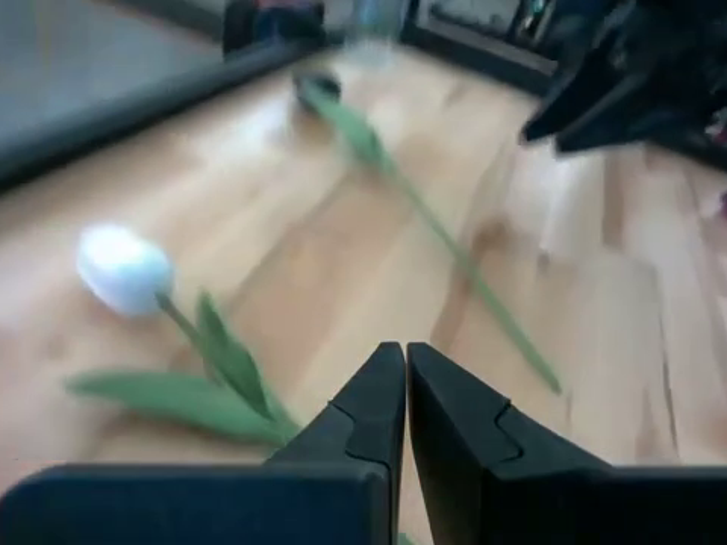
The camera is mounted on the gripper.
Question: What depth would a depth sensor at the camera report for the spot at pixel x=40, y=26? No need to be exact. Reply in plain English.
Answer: Looks like 91 inches.

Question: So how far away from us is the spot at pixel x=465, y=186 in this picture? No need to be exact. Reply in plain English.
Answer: Maybe 15 inches.

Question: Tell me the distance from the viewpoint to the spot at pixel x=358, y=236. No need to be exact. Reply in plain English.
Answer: That's 12 inches.

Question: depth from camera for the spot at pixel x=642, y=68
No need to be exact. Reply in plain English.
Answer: About 11 inches.

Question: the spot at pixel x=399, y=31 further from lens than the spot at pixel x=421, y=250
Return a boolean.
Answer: true

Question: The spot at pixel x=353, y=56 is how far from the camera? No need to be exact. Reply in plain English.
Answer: I'd estimate 21 inches.

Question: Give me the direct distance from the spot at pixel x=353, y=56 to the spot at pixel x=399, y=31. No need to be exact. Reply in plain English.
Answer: 2 inches

